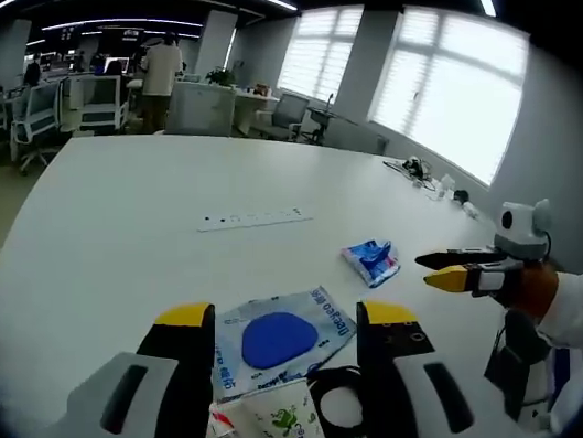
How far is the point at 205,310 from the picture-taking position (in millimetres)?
96

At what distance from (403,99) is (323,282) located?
8.820 ft

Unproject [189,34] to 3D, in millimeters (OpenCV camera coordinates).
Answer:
(-2599, -4618, 4070)

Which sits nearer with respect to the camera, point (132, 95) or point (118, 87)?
point (118, 87)

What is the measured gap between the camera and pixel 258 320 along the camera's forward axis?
297 mm

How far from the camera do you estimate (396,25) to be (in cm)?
195.7

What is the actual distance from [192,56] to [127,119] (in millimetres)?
3924

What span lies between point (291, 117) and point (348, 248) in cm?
278.7

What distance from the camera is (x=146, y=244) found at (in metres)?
0.351

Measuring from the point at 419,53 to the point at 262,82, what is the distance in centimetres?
361.6

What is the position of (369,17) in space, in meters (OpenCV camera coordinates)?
(1.140, -2.804, 2.202)

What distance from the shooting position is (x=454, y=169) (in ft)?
6.275

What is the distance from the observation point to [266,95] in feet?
10.863

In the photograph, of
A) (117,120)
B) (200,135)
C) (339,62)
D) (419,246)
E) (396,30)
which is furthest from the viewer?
(339,62)

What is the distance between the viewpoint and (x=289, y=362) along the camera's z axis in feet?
0.845

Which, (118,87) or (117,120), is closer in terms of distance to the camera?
(118,87)

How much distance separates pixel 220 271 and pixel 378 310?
0.313 m

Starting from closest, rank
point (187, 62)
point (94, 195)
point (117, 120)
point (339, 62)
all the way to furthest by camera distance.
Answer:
point (94, 195) < point (117, 120) < point (339, 62) < point (187, 62)

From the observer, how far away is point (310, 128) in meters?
3.259

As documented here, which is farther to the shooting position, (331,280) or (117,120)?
(117,120)

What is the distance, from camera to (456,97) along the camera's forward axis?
1.722m

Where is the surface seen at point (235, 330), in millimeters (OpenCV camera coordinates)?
(-72, 146, 272)

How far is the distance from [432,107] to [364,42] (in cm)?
139.8
